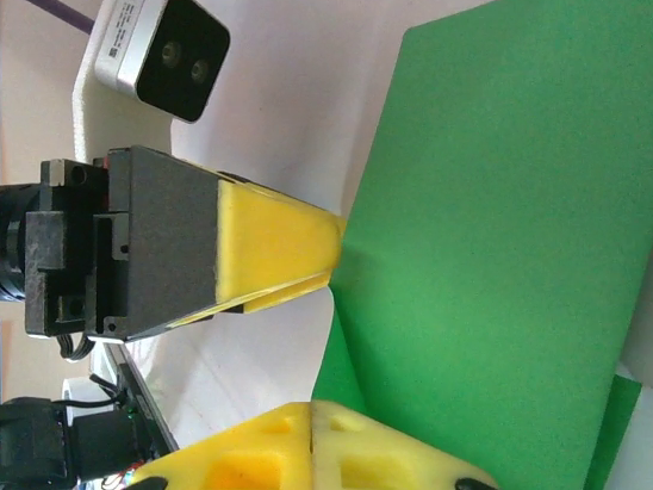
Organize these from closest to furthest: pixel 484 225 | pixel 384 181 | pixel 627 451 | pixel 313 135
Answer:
1. pixel 627 451
2. pixel 484 225
3. pixel 384 181
4. pixel 313 135

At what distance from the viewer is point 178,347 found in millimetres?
390

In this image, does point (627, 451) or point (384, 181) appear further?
point (384, 181)

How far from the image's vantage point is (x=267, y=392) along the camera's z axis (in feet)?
0.870

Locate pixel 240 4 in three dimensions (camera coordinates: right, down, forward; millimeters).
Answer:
(-55, -152, 297)

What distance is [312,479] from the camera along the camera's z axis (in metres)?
0.062

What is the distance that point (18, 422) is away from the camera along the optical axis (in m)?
0.387

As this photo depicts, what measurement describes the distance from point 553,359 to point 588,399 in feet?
0.040

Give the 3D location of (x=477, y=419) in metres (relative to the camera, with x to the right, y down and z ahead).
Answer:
(0.044, 0.051, 0.138)

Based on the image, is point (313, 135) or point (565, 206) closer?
point (565, 206)

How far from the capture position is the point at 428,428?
5.91 inches

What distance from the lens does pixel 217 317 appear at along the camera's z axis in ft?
1.060

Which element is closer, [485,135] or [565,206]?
[565,206]

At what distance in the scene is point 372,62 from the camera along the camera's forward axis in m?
0.195

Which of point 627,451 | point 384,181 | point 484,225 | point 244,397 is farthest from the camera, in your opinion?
point 244,397

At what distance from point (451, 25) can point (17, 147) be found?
609 millimetres

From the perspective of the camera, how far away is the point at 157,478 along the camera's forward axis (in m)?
0.062

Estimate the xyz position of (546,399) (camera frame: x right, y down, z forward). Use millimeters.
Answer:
(58, 41, 124)

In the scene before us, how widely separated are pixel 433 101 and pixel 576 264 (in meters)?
0.074

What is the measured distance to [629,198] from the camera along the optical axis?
0.117m

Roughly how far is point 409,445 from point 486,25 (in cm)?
13.3

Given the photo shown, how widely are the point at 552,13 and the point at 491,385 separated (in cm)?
10.6

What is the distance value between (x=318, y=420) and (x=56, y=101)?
656 millimetres
